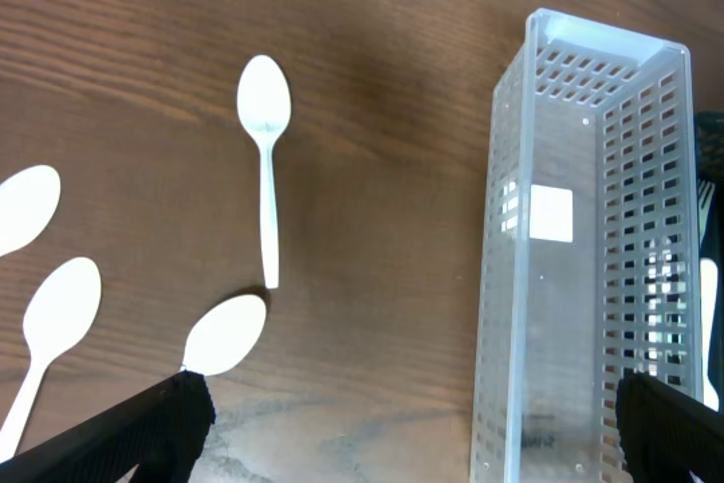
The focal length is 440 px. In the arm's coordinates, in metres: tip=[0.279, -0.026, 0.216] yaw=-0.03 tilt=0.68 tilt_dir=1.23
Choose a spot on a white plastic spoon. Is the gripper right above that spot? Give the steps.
White plastic spoon: at (16, 212)
Going straight down, the gripper lands at: (329, 345)
Gap right in the image ≈ -0.205 m
Gap up in the image ≈ 0.083 m
Image right, in the arm's axes = (cos(yaw), sin(yaw)) = (cos(-0.03), sin(-0.03)) = (1.000, -0.030)
Image up, in the arm's axes = (-sin(yaw), cos(yaw)) = (0.030, 1.000)
Move = gap right × image right + gap up × image up = -0.205 × (1.000, -0.030) + 0.083 × (0.030, 1.000) = (-0.203, 0.089) m
Target = tip + move = (0.279, -0.026) + (-0.203, 0.089) = (0.076, 0.063) m
Length of the move = √((-0.203)² + 0.089²) = 0.222 m
Lined up (within 0.02 m)? 0.222 ≥ 0.02, so no
